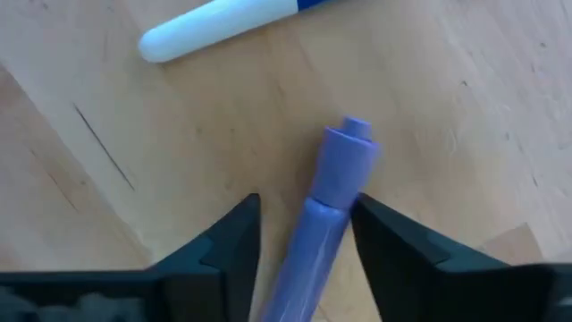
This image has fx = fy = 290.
For a straight-on approach to the purple marker, shift the end effector 0.5 cm right and 2.1 cm up.
The distance separating the barrel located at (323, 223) from the fingertips is 1.9 cm.
